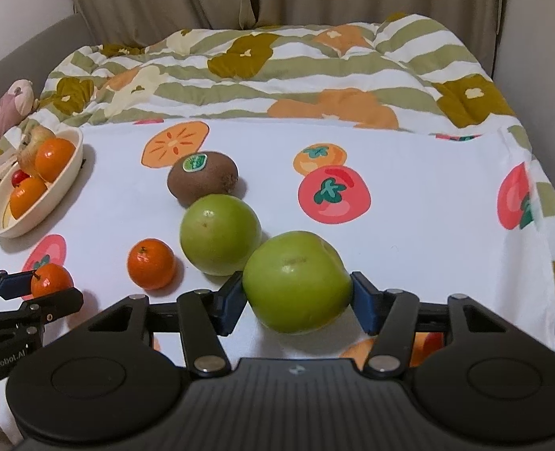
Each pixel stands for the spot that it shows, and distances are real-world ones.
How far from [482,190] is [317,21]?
120.3 cm

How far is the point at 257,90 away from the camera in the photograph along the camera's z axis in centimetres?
71.9

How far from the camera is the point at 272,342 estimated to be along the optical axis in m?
0.17

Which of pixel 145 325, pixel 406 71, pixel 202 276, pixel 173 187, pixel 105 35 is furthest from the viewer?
pixel 105 35

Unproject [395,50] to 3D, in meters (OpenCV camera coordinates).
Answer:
(0.374, -0.559, 0.777)

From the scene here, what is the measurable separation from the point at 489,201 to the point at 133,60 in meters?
1.49

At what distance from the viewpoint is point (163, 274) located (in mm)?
196

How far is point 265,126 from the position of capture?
12.22 inches

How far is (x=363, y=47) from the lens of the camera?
2.712 feet

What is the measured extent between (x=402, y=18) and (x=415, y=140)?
0.84 metres

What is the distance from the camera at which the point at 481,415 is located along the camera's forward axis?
35 mm

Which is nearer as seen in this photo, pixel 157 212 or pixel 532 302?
pixel 532 302

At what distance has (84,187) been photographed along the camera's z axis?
0.999 ft

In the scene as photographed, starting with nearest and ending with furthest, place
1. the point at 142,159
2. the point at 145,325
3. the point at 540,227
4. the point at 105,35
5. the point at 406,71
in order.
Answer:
the point at 145,325
the point at 540,227
the point at 142,159
the point at 406,71
the point at 105,35

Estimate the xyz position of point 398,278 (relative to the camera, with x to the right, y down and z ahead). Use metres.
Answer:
(0.080, 0.036, 0.184)

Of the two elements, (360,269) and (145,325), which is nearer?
(145,325)

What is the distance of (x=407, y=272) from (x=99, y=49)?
5.503 feet

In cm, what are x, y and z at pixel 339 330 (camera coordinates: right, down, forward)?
(3.7, 6.5, 17.1)

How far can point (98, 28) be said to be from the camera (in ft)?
4.04

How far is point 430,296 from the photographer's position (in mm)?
171

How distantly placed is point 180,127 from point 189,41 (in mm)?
1029

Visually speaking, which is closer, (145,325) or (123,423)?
(123,423)

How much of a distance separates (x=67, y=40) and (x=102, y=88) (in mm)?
630
